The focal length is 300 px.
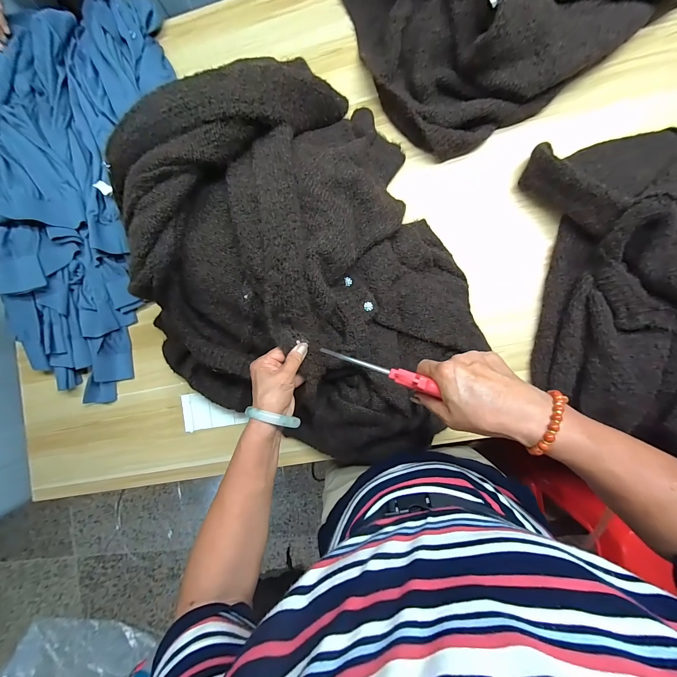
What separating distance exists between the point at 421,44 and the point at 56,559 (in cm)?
230.1

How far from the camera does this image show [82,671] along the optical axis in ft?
4.43

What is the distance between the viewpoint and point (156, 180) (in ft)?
1.25

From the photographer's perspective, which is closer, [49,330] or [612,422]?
[612,422]

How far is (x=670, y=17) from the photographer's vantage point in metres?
0.54

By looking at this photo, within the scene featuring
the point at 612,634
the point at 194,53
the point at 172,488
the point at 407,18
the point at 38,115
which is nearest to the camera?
the point at 612,634

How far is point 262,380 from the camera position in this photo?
37.4 cm

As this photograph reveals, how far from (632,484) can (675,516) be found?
32 millimetres

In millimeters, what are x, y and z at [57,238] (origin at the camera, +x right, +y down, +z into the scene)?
(-547, -195, 581)

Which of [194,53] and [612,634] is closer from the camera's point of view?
[612,634]

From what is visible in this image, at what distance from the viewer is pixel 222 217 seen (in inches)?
16.51

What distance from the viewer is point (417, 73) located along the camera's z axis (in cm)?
55.1

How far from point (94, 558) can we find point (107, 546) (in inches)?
4.42

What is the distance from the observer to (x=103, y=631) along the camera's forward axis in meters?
1.36

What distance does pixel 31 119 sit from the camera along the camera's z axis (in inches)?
24.05

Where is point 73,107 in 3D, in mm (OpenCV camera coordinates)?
(-527, -460, 595)

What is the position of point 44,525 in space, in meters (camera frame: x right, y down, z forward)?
(-1.374, 0.874, 1.397)

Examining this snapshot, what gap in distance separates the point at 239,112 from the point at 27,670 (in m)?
2.40

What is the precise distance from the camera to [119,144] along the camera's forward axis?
15.22 inches

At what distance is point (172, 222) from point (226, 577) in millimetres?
424

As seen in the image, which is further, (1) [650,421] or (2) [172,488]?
(2) [172,488]

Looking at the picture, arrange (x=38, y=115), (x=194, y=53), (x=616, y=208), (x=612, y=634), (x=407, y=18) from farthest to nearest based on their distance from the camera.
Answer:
(x=194, y=53), (x=38, y=115), (x=407, y=18), (x=616, y=208), (x=612, y=634)

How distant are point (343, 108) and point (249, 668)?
27.08 inches
